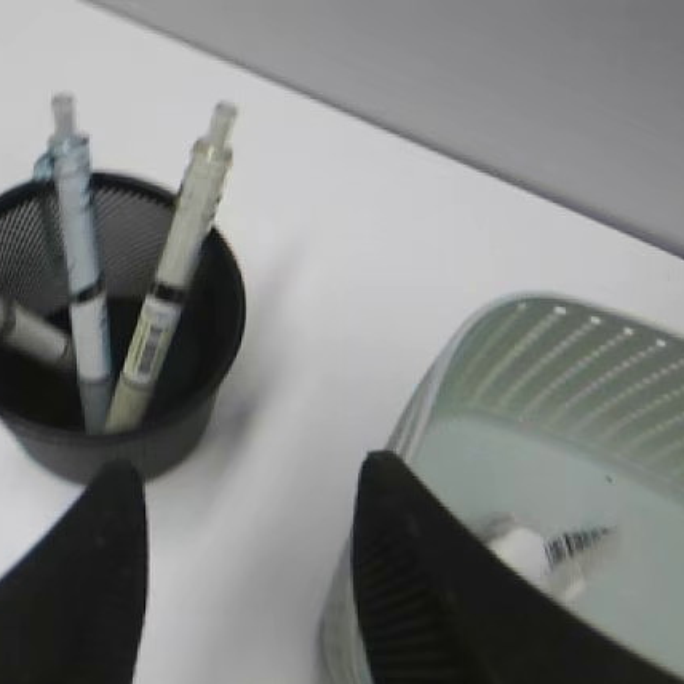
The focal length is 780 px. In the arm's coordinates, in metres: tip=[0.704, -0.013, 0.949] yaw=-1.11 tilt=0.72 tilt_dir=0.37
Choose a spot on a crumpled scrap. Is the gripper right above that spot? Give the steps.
Crumpled scrap: at (542, 552)
Where the gripper would land: (206, 560)
Gap right in the picture: about 0.130 m
Gap up in the picture: about 0.004 m
Picture right, in the arm's axes = (cos(yaw), sin(yaw)) = (cos(-1.11), sin(-1.11)) = (0.445, -0.896)
Picture up, in the arm's axes = (-sin(yaw), cos(yaw)) = (0.896, 0.445)
Move = gap right * picture right + gap up * picture up = 0.130 * (0.445, -0.896) + 0.004 * (0.896, 0.445) = (0.061, -0.115) m
Target = tip + move = (0.704, -0.013) + (0.061, -0.115) = (0.765, -0.128) m
Distance to move = sqrt(0.061^2 + (-0.115)^2) = 0.130 m
Lined up (within 0.02 m)? 0.130 >= 0.02, so no
